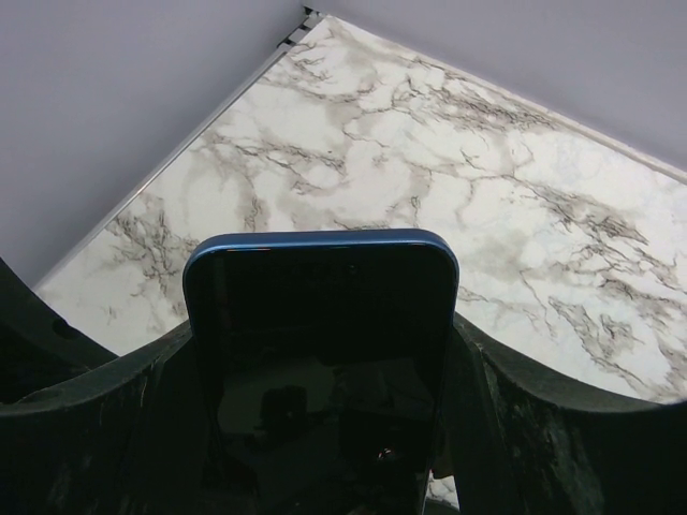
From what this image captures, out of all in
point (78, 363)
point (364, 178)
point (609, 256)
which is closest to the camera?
point (78, 363)

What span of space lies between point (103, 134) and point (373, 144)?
11.10 inches

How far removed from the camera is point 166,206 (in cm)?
44.9

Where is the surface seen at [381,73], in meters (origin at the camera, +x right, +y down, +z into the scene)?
(0.040, -0.212, 0.477)

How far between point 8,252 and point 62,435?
1.539 ft

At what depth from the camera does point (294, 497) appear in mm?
141

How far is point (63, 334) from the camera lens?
0.459 ft

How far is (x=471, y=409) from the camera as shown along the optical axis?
0.10 metres

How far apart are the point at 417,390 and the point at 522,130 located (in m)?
0.38

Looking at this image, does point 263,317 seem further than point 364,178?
No

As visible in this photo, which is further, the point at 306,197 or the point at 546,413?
the point at 306,197

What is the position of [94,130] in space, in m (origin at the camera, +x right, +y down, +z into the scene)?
(-0.258, -0.133, 0.428)

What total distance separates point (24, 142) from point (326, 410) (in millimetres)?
418

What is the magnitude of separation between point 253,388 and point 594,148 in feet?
1.35

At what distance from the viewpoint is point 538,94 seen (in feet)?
1.41

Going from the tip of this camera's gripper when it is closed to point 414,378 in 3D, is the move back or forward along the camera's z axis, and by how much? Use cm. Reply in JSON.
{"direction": "back", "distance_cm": 2.6}

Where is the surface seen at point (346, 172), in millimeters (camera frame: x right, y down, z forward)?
(0, -90, 432)

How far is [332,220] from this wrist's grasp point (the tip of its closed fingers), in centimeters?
27.1

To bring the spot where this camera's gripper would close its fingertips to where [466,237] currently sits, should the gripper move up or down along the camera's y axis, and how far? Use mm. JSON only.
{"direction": "up", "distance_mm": 40}

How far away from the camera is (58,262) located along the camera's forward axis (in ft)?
1.53

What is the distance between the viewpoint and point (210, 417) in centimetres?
12.6

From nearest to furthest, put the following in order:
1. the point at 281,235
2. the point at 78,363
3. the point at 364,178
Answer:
the point at 281,235 → the point at 78,363 → the point at 364,178

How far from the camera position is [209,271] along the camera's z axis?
4.01 inches

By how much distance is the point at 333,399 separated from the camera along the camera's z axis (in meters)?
0.12

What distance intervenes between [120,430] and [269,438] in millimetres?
58

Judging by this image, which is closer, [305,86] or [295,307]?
[295,307]

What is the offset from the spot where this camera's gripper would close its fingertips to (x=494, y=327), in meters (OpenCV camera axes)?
(0.130, 0.037, 0.203)
